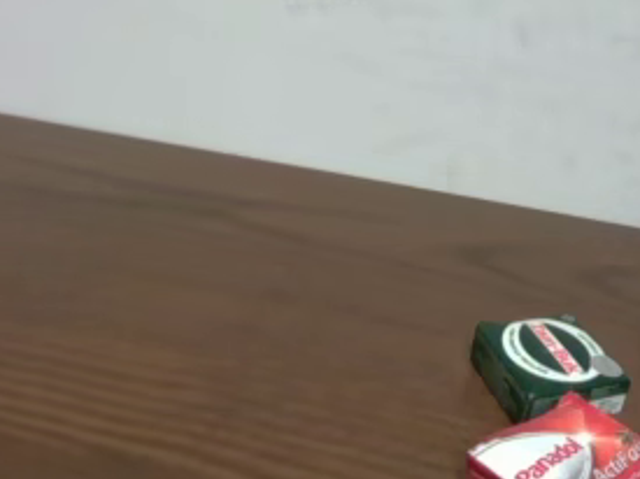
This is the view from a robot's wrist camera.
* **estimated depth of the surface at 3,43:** 26.5 inches
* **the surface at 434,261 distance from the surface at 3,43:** 15.7 inches
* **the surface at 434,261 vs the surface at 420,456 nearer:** the surface at 420,456
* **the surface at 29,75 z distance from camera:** 26.8 inches
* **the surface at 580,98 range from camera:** 21.7 inches
